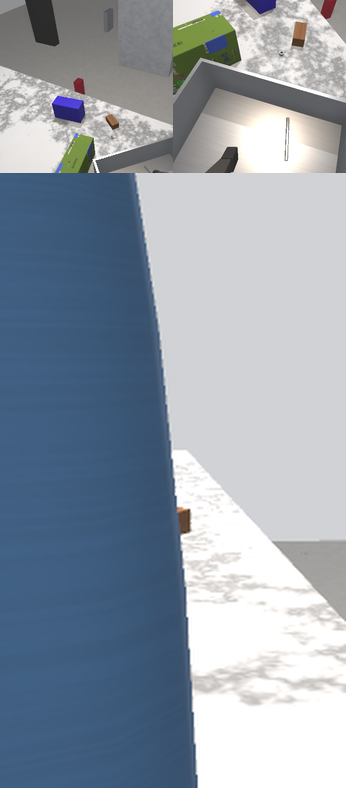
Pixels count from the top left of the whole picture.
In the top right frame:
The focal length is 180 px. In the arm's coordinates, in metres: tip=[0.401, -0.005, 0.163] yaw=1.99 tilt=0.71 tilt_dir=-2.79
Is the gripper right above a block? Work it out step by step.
Block: pixel (299, 34)
Spot straight below the gripper: (286, 169)
Offset right in the picture ≈ 0.033 m
Offset up in the picture ≈ 0.273 m
Picture right, in the arm's axes = (cos(yaw), sin(yaw)) = (cos(1.99), sin(1.99)) = (-0.407, 0.913)
Picture up, in the arm's axes = (-sin(yaw), cos(yaw)) = (-0.913, -0.407)
Move = offset right × picture right + offset up × picture up = 0.033 × (-0.407, 0.913) + 0.273 × (-0.913, -0.407) = (-0.263, -0.081) m
New position = tip + move = (0.401, -0.005) + (-0.263, -0.081) = (0.138, -0.086) m
Length of the move = √((-0.263)² + (-0.081)²) = 0.275 m
Lined up (within 0.02 m)? 0.275 ≥ 0.02, so no
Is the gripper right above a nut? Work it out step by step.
Nut: pixel (281, 52)
Spot straight below the gripper: (286, 169)
Offset right in the picture ≈ -0.005 m
Offset up in the picture ≈ 0.239 m
Picture right, in the arm's axes = (cos(yaw), sin(yaw)) = (cos(1.99), sin(1.99)) = (-0.407, 0.913)
Picture up, in the arm's axes = (-sin(yaw), cos(yaw)) = (-0.913, -0.407)
Move = offset right × picture right + offset up × picture up = -0.005 × (-0.407, 0.913) + 0.239 × (-0.913, -0.407) = (-0.216, -0.102) m
New position = tip + move = (0.401, -0.005) + (-0.216, -0.102) = (0.185, -0.107) m
Length of the move = √((-0.216)² + (-0.102)²) = 0.239 m
Lined up (within 0.02 m)? 0.239 ≥ 0.02, so no
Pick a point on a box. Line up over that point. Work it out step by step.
Box: pixel (186, 49)
Spot straight below the gripper: (286, 169)
Offset right in the picture ≈ -0.162 m
Offset up in the picture ≈ 0.165 m
Picture right, in the arm's axes = (cos(yaw), sin(yaw)) = (cos(1.99), sin(1.99)) = (-0.407, 0.913)
Picture up, in the arm's axes = (-sin(yaw), cos(yaw)) = (-0.913, -0.407)
Move = offset right × picture right + offset up × picture up = -0.162 × (-0.407, 0.913) + 0.165 × (-0.913, -0.407) = (-0.085, -0.215) m
New position = tip + move = (0.401, -0.005) + (-0.085, -0.215) = (0.316, -0.220) m
Length of the move = √((-0.085)² + (-0.215)²) = 0.231 m
Lined up before moving (within 0.02 m)? 0.231 ≥ 0.02, so no
